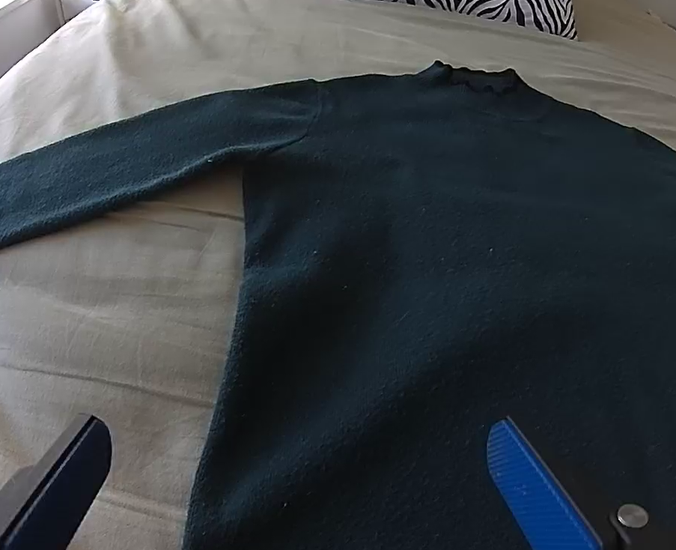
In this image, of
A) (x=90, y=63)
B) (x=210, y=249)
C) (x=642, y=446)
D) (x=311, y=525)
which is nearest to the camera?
(x=311, y=525)

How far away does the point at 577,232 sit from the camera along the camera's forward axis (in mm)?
333

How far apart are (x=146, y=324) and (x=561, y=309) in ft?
0.86

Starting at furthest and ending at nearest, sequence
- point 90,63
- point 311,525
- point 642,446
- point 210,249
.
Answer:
point 90,63, point 210,249, point 642,446, point 311,525

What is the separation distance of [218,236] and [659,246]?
1.204 feet

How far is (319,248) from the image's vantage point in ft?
0.97

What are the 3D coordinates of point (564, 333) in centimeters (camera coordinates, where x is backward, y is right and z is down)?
(-26.3, 14.3, 3.6)

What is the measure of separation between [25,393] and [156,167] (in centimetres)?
19.8

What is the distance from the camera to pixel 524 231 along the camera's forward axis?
1.072 ft

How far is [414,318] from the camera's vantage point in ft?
0.86

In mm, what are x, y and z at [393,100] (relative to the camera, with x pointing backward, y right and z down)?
(-438, 58, -175)

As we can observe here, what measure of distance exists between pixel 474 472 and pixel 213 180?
27.0 centimetres

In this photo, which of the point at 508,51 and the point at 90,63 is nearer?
the point at 90,63

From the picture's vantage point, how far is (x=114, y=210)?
30.6 cm

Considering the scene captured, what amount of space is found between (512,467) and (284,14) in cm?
72.7

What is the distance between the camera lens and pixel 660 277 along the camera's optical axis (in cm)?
30.6

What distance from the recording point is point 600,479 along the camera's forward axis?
0.20 meters

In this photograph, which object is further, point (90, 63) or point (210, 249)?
point (90, 63)

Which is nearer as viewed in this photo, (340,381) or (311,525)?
(311,525)

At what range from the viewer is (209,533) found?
16.8 cm

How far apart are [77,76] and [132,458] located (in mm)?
486

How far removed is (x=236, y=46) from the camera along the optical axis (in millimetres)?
538

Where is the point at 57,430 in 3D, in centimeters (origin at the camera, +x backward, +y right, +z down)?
(-19.8, -14.6, 8.2)
